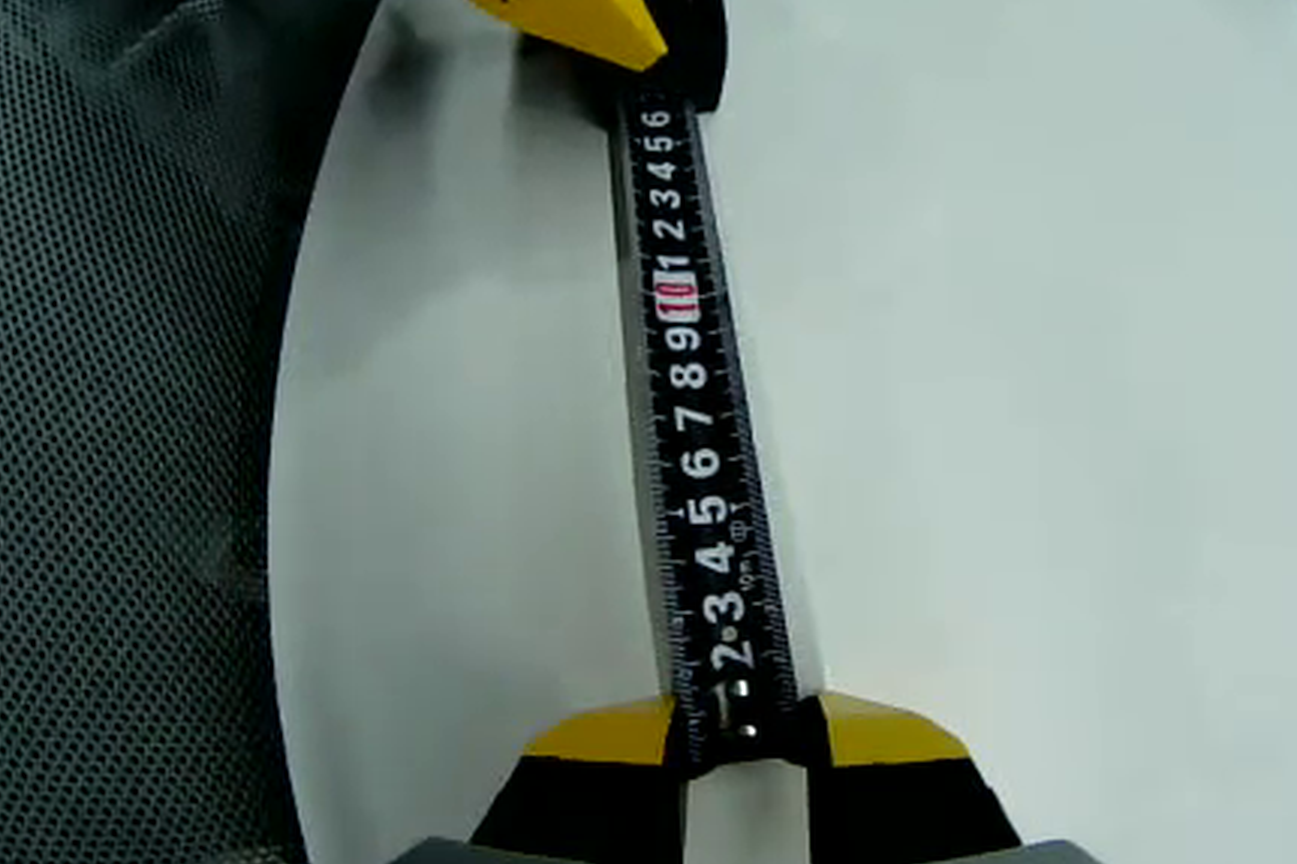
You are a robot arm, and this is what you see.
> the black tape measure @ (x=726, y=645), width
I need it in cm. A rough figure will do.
2 centimetres
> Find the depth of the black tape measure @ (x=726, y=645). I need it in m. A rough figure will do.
0.12 metres
